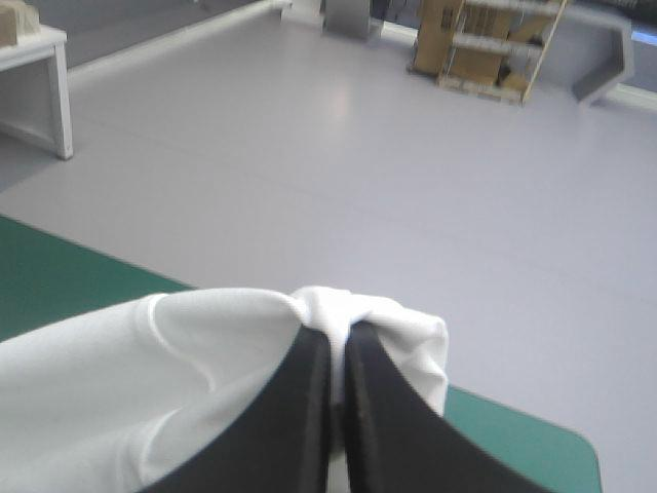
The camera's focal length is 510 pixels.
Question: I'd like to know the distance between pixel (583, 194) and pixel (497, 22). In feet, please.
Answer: about 5.1 feet

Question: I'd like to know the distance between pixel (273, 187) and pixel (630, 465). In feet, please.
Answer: about 5.6 feet

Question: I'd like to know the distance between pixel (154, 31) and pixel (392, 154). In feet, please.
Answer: about 7.0 feet

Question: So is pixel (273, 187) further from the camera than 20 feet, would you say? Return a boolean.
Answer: false

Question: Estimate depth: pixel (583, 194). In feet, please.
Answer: about 9.7 feet

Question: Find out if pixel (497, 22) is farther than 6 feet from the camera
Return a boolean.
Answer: true

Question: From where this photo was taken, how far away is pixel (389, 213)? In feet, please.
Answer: about 7.9 feet

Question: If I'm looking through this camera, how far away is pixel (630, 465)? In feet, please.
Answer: about 4.8 feet

